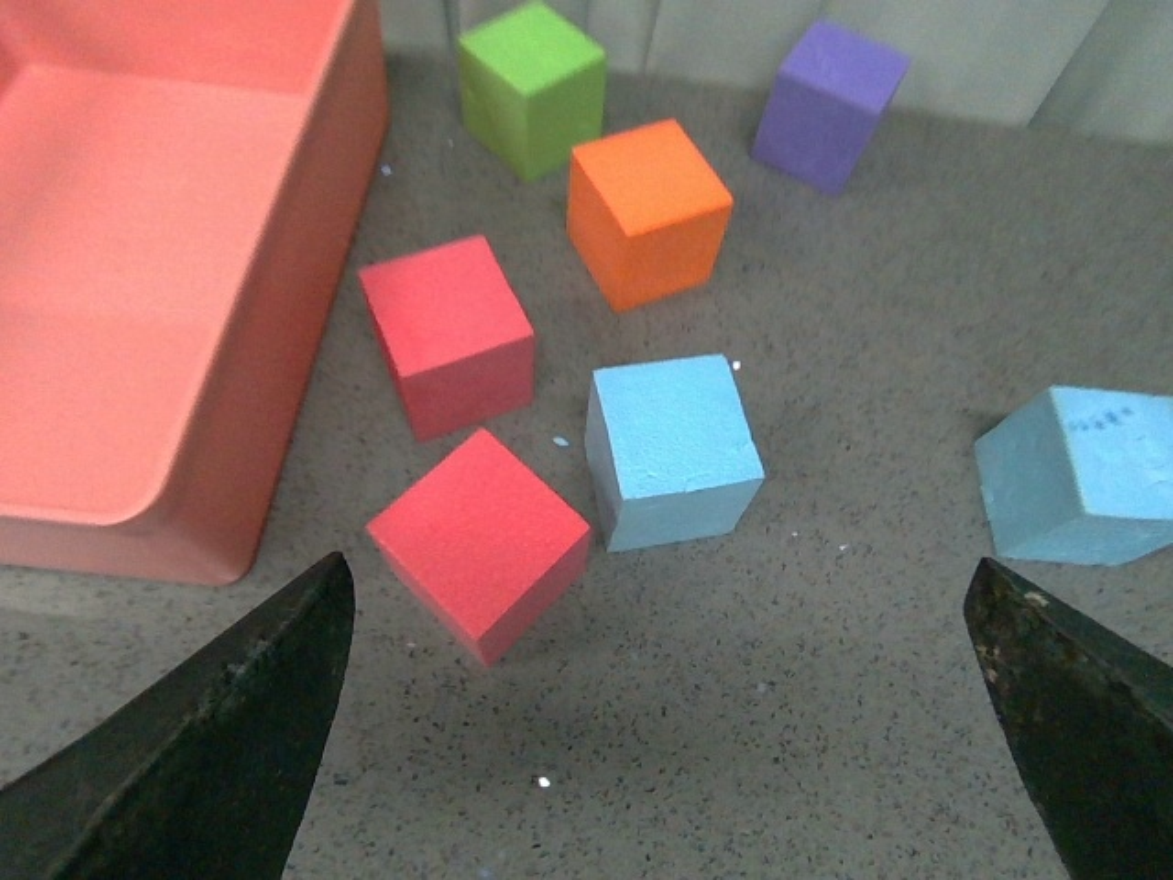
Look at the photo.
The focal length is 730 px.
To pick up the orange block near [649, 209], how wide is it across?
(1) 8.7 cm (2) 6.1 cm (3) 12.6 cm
1

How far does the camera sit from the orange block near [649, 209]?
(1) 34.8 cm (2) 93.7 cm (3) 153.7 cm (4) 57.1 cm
1

